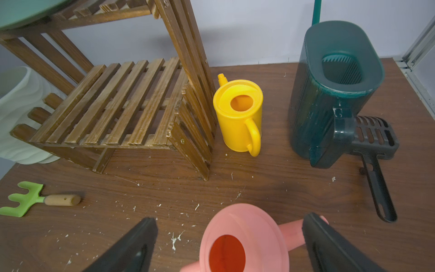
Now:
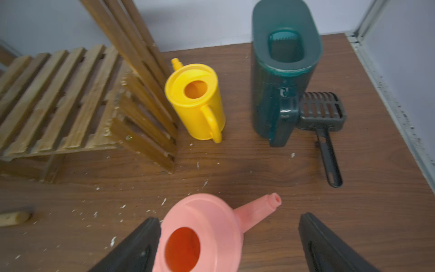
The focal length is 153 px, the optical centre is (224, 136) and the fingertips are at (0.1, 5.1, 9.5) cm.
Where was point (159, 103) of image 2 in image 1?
[204, 113]
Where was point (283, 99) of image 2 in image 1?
[337, 120]
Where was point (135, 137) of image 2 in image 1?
[186, 141]
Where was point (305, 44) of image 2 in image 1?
[362, 67]
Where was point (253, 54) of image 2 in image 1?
[304, 73]
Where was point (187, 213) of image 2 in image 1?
[232, 221]
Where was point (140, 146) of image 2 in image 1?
[188, 150]
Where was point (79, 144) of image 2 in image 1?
[141, 142]
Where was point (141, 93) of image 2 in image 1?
[193, 102]
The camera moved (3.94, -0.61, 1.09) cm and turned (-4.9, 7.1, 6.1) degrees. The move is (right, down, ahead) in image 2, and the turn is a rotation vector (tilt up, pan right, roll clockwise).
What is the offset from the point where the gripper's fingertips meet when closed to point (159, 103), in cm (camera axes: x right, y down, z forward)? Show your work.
In image 1: (204, 113)
Lens distortion: small
Corrected for the turn = (204, 113) rotated by (4.9, -7.1, -6.1) degrees = (181, 102)
Parallax in x = 181 - 159 = 22 px
Pixels from centre = 181 - 224 = -43 px
Depth = (focal length * move right - pixels from centre * move ahead) / parallax = (153 * 3.94 - (-43) * 1.09) / 22 = (602.82 - (-46.87)) / 22 = 649.69 / 22 = 29.5 cm
Right of the camera ~ -12.6 cm
Down from the camera ~ -6.1 cm
Offset = (right, down, depth) - fingertips = (-12.6, -6.1, 29.5) - (0.1, 5.1, 9.5) = (-12.7, -11.2, 20.0) cm
Would closing now pinch that exact spot? no
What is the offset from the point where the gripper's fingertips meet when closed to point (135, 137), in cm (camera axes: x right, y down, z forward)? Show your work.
In image 1: (186, 141)
Lens distortion: small
Corrected for the turn = (186, 141) rotated by (4.9, -7.1, -6.1) degrees = (165, 133)
Parallax in x = 165 - 135 = 30 px
Pixels from centre = 165 - 224 = -59 px
Depth = (focal length * move right - pixels from centre * move ahead) / parallax = (153 * 3.94 - (-59) * 1.09) / 30 = (602.82 - (-64.31)) / 30 = 667.13 / 30 = 22.2 cm
Right of the camera = (x - centre x) * depth / focal length = (135 - 224) * 22.2 / 153 = -12.9 cm
Down from the camera = (y - centre y) * depth / focal length = (137 - 136) * 22.2 / 153 = 0.1 cm
Offset = (right, down, depth) - fingertips = (-12.9, 0.1, 22.2) - (0.1, 5.1, 9.5) = (-13.0, -5.0, 12.7) cm
Would closing now pinch that exact spot? no
